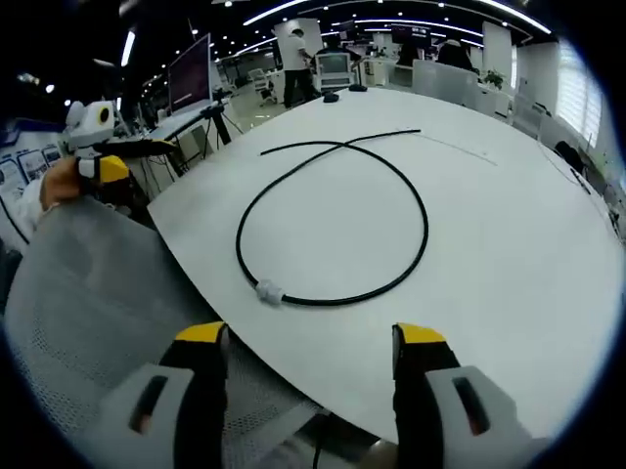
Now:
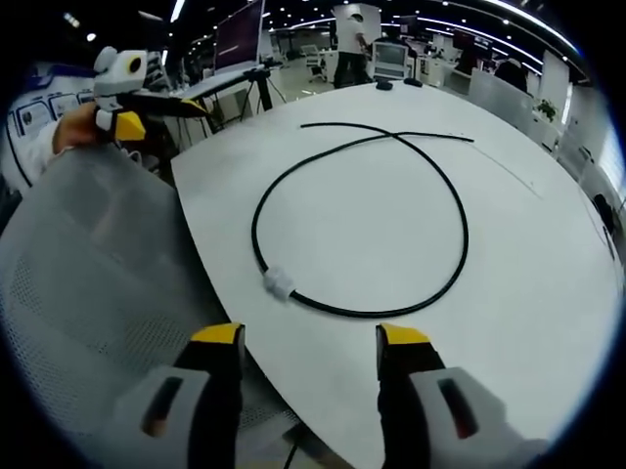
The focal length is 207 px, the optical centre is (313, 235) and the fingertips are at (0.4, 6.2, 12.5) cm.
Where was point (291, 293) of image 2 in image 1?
[282, 297]
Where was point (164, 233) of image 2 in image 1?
[156, 274]
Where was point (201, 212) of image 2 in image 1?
[187, 249]
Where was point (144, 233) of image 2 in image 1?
[137, 276]
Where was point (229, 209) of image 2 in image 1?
[212, 239]
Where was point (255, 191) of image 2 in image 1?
[232, 218]
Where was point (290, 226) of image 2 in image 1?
[270, 242]
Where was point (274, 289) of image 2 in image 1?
[267, 298]
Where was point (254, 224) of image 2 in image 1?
[238, 246]
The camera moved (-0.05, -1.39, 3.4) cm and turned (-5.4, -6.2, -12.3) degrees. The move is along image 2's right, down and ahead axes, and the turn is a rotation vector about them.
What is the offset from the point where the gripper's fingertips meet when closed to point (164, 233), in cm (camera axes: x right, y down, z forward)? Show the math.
In image 1: (156, 274)
Lens distortion: too large to triangulate
Estimated depth ≈ 25.1 cm
Right of the camera ≈ -22.2 cm
Down from the camera ≈ -0.4 cm
From the fingertips = (right, down, depth) − fingertips = (-22.2, -0.4, 25.1) − (0.4, 6.2, 12.5) = (-22.6, -6.6, 12.6) cm
Is that point where the fingertips would close? no
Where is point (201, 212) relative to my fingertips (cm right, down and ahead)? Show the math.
In image 1: (187, 249)
Lens distortion: too large to triangulate
Estimated depth ≈ 28.5 cm
Right of the camera ≈ -17.4 cm
Down from the camera ≈ -3.6 cm
From the fingertips = (right, down, depth) − fingertips = (-17.4, -3.6, 28.5) − (0.4, 6.2, 12.5) = (-17.8, -9.8, 16.0) cm
Is that point where the fingertips would close? no
